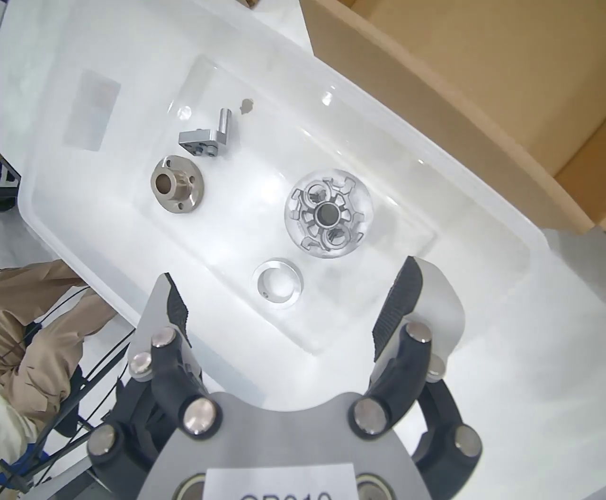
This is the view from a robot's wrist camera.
Relative to the camera, the flanged bushing located at 177,184 sits at a depth of 21.6 cm.
Measured from the camera, the closer of the point at 197,329 and the point at 371,277 is the point at 371,277.
The camera sees the small bracket located at 208,135 at a depth of 19.2 cm.
Seen from the camera, the point at 510,367 lies further off than the point at 385,401 by about 13.1 cm.
The point at 138,34 has a depth from the camera of 21.0 cm.
Taking depth into account, the point at 371,277 and the flanged bushing located at 177,184 are 20.0 cm apart.
